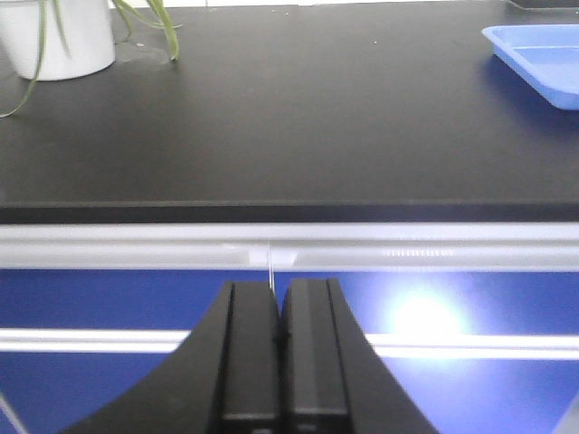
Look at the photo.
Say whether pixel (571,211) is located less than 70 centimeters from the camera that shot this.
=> yes
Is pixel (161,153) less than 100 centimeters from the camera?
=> yes
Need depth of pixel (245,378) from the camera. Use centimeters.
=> 8.5
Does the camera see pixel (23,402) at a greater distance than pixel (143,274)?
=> yes
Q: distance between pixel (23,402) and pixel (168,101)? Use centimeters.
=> 45.7
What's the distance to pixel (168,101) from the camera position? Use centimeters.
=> 55.6
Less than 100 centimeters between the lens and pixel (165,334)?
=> yes
